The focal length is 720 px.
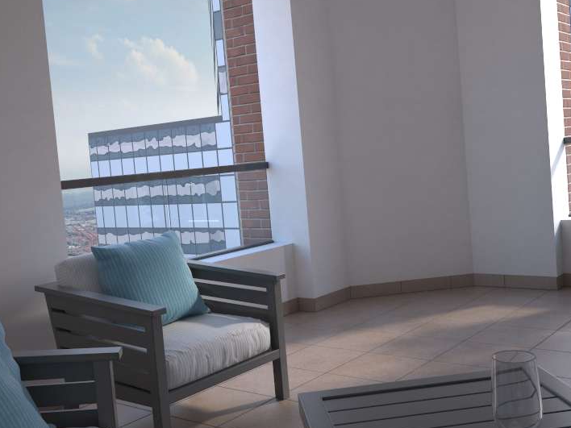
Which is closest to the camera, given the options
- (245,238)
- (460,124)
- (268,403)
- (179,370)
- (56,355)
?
(56,355)

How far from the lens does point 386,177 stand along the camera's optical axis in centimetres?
545

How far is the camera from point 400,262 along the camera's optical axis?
5.51 m

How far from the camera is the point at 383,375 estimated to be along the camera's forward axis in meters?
3.61

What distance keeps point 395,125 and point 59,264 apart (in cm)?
301

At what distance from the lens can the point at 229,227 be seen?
196 inches

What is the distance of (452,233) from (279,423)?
9.41 feet

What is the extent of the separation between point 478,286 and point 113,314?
3.42m

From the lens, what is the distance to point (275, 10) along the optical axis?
16.6 feet

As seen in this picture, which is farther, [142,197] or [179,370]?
[142,197]

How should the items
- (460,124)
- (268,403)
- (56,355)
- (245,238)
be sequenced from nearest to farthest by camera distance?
(56,355) → (268,403) → (245,238) → (460,124)

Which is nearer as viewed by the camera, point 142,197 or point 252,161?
point 142,197

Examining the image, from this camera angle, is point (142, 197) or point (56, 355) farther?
point (142, 197)

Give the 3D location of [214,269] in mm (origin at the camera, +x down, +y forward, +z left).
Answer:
(275, 3558, 352)

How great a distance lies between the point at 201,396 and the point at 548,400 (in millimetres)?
2066

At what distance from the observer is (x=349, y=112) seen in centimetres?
538

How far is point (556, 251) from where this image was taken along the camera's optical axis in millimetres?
5163

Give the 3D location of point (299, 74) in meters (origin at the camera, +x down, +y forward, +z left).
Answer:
(-0.99, 5.04, -0.10)

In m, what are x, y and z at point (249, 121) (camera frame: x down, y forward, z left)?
(-0.69, 5.34, 0.27)

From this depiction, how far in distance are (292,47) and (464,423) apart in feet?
12.1

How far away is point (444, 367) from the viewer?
3.65 meters

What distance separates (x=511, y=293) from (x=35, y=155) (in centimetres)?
344

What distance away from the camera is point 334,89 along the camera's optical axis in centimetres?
536
